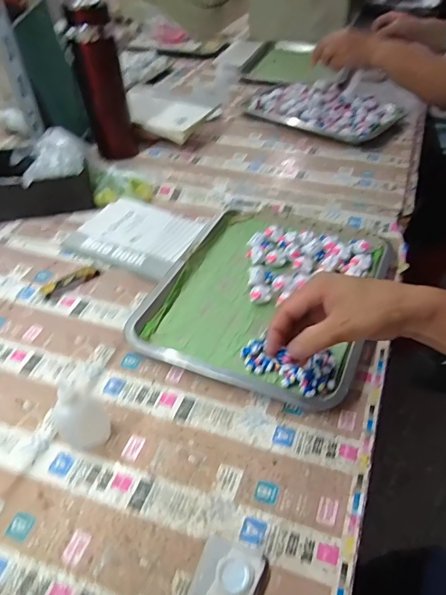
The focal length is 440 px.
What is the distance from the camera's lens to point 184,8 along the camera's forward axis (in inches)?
50.98

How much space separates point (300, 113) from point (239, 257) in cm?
38.1

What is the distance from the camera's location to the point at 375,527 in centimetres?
98.4

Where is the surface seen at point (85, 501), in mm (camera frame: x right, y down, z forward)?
(-122, 181, 379)

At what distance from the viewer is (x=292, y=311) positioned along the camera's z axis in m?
0.385

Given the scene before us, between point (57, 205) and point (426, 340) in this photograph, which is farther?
point (57, 205)

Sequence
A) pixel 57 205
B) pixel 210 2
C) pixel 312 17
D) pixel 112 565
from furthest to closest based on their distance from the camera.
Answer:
pixel 210 2 → pixel 312 17 → pixel 57 205 → pixel 112 565

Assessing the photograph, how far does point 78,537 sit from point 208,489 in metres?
0.114

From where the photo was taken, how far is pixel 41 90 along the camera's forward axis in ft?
2.312

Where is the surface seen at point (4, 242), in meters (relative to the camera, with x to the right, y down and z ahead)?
(-0.322, -0.078, 0.674)

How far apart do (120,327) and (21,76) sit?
43.3 cm

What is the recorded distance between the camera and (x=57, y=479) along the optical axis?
396mm

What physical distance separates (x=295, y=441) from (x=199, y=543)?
0.127 m

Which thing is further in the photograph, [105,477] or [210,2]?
[210,2]

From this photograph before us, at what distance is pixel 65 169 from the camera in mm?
690

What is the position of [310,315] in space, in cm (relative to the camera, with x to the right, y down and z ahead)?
(8.2, 1.8, 40.6)

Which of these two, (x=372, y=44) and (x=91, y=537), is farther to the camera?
(x=372, y=44)

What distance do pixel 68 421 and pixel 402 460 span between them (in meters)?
0.865

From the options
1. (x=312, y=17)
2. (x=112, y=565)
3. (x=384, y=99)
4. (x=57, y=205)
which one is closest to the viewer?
(x=112, y=565)

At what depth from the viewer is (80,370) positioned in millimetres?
491

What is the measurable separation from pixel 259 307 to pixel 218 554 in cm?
29.0

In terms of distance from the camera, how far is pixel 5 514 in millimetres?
375

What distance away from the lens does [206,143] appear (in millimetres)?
828
